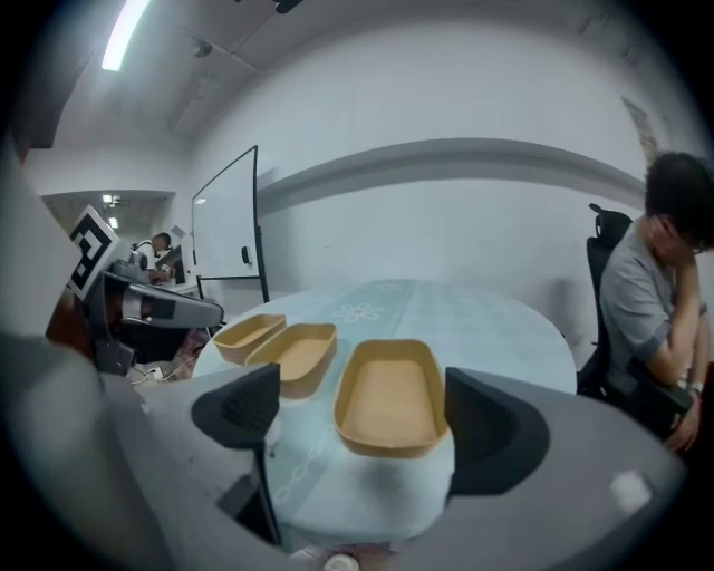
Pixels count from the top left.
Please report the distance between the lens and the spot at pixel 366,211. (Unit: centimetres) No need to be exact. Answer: 100 cm
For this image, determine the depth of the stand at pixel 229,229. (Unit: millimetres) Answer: 1058 mm
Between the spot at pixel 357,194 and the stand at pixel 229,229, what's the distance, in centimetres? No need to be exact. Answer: 98 cm
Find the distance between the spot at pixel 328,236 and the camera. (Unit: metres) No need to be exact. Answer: 1.13 m
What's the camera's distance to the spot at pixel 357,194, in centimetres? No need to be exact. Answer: 100 cm
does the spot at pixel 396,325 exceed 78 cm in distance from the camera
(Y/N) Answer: N
